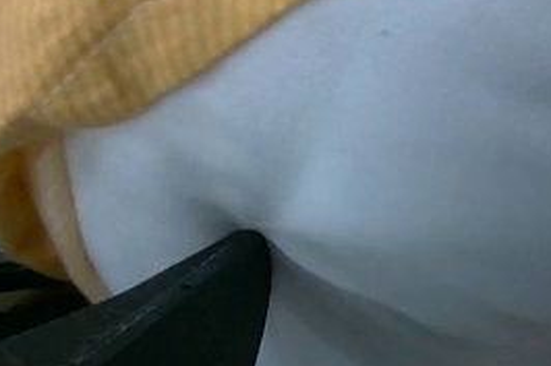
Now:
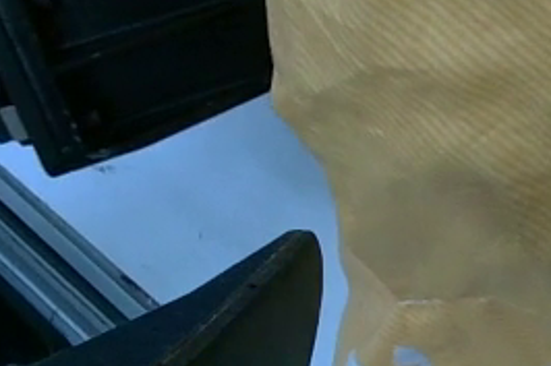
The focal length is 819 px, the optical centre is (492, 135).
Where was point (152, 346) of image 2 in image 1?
on the gripper
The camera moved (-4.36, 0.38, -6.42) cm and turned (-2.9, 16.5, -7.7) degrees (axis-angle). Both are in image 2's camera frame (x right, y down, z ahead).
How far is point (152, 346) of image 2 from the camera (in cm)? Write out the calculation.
Same point in image 1: it moves with the camera, so can't triangulate
Estimated depth ~ 9.0 cm
